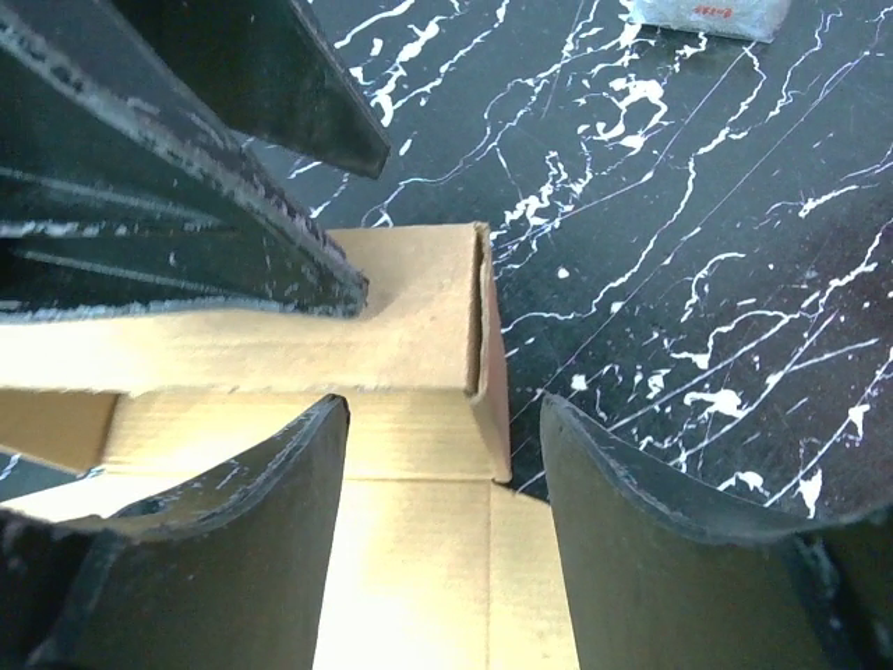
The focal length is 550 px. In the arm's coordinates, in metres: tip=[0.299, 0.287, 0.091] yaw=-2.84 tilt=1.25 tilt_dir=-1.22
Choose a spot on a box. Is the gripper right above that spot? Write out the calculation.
Box: at (444, 571)
Spot straight below the gripper: (445, 412)
Offset right in the image: about -0.014 m
Offset up in the image: about -0.042 m
Image right, in the arm's axes = (cos(yaw), sin(yaw)) = (cos(-2.84), sin(-2.84)) = (-0.955, -0.297)
Image up, in the arm's axes = (-sin(yaw), cos(yaw)) = (0.297, -0.955)
Move = offset right * image right + offset up * image up = -0.014 * (-0.955, -0.297) + (-0.042) * (0.297, -0.955) = (0.001, 0.044) m
Target = tip + move = (0.299, 0.287) + (0.001, 0.044) = (0.300, 0.331) m
Length of the move = sqrt(0.001^2 + 0.044^2) = 0.044 m
Lined up (within 0.02 m)? 0.044 >= 0.02, so no
